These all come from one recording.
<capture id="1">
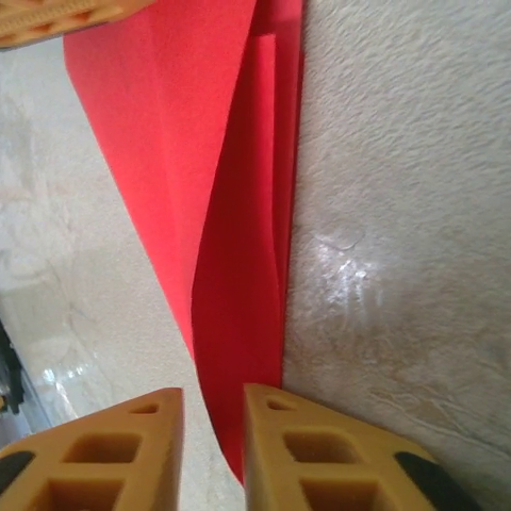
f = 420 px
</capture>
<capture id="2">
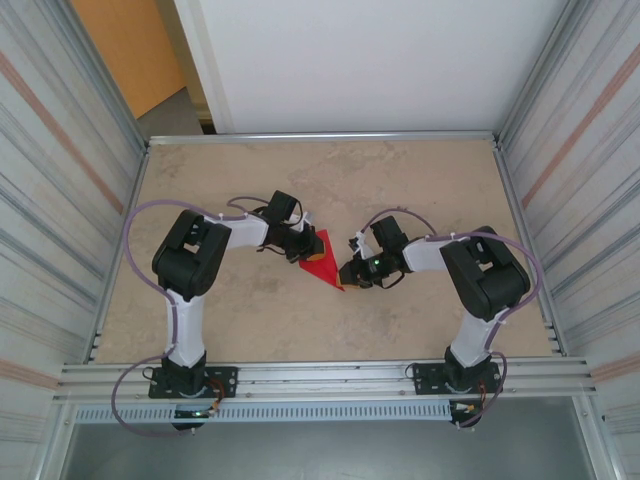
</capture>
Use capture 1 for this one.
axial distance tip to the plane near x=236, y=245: 7 mm
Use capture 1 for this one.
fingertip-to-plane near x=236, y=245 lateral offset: right 4 mm
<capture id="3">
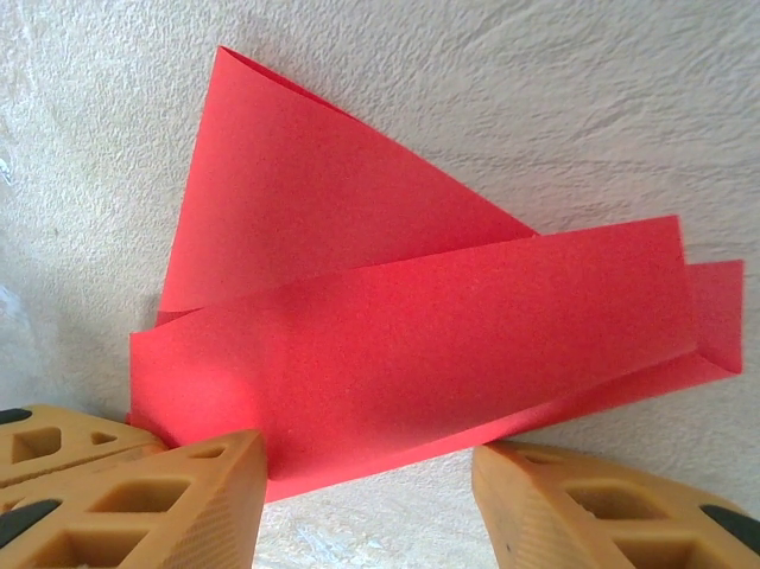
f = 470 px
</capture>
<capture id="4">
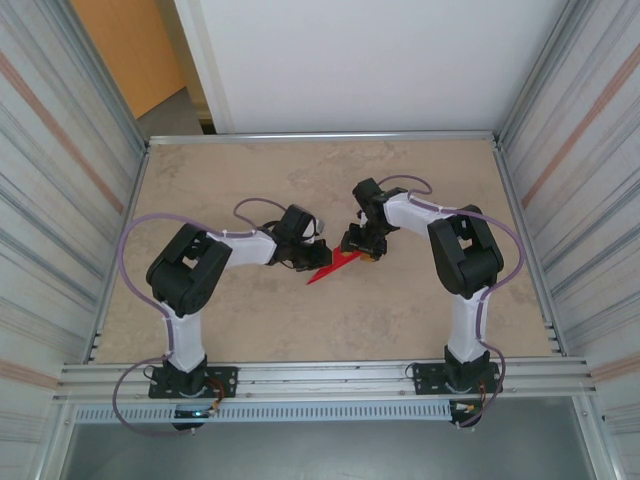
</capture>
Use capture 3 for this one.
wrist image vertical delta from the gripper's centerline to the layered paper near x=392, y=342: up 29 mm
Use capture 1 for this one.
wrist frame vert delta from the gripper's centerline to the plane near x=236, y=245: up 36 mm
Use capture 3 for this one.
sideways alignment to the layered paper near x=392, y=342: right 2 mm
